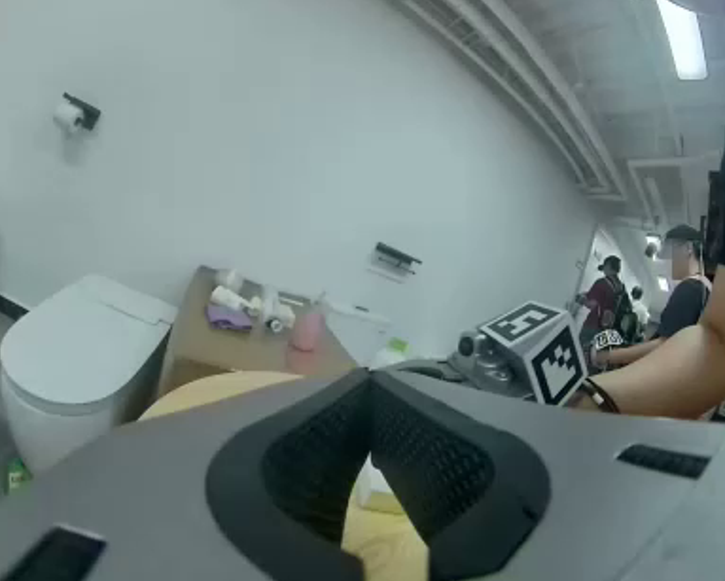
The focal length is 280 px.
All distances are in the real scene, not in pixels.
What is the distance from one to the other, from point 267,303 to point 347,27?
4.396 feet

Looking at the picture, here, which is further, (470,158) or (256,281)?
(470,158)

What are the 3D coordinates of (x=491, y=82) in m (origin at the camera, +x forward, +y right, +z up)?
(1.479, 0.872, 1.347)

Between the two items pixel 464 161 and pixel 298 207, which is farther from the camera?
pixel 464 161

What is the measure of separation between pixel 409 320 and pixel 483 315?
26.82 inches

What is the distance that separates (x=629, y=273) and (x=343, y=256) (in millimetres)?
4732

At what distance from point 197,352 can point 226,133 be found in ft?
2.94

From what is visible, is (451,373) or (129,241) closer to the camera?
(451,373)

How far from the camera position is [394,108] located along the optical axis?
1277 millimetres

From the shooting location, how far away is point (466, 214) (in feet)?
5.57

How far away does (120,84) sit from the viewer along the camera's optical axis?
0.74 m

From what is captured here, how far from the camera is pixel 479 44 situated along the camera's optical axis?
1.24 meters

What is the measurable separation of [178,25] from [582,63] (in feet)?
7.47

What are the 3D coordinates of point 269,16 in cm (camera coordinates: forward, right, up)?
(87.1, -43.0, 118.2)

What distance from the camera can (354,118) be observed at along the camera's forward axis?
121.0cm

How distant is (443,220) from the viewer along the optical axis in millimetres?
1631

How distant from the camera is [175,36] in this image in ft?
2.47

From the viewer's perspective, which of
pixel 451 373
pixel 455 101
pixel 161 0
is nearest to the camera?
pixel 451 373

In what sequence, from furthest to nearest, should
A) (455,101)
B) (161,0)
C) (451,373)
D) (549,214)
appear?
(549,214) → (455,101) → (161,0) → (451,373)

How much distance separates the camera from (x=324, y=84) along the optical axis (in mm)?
1093

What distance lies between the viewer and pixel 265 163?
1120mm

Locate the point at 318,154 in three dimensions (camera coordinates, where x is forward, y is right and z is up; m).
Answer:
(1.202, -0.205, 0.616)

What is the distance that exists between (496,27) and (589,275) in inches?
111.61
